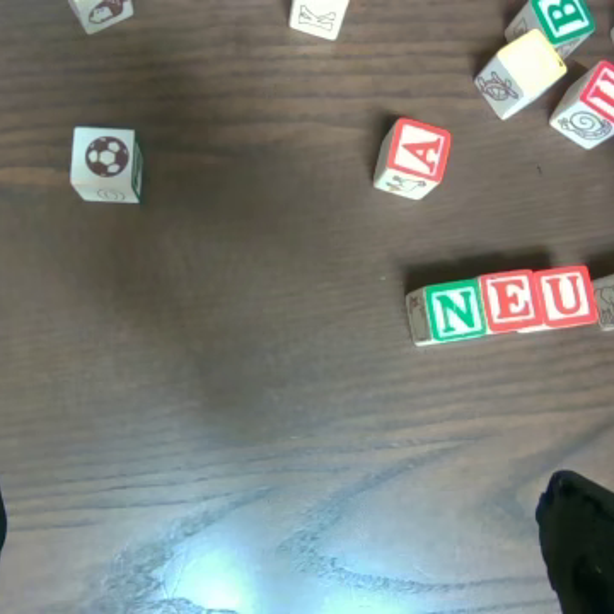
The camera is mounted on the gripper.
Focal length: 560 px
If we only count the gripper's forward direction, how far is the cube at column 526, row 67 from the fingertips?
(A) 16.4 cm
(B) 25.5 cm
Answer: (B)
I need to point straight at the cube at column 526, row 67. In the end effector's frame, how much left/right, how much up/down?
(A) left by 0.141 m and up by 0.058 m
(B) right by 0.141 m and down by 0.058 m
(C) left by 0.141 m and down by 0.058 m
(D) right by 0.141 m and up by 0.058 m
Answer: (D)
